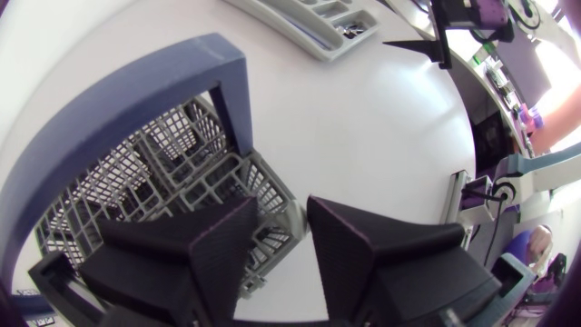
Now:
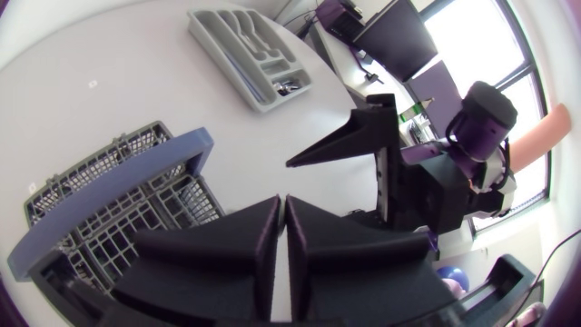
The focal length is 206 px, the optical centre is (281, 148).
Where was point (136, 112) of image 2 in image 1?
hidden
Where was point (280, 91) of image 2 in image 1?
[345, 34]
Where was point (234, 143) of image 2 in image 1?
[302, 102]
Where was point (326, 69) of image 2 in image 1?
[387, 11]
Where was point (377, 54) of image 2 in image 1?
out of view
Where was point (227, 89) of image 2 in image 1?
[280, 43]
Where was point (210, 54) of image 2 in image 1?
[249, 12]
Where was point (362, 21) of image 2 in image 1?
out of view
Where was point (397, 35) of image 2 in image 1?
out of view
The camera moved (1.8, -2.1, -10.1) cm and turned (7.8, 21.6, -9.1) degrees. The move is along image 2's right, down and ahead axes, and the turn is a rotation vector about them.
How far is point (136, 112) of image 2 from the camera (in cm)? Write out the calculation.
Match in image 1: hidden, so can't triangulate
Depth by eye ~ 30.8 cm
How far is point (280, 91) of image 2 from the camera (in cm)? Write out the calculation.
Match in image 1: (345, 34)
Lens distortion: too large to triangulate
Depth by eye ~ 54.3 cm
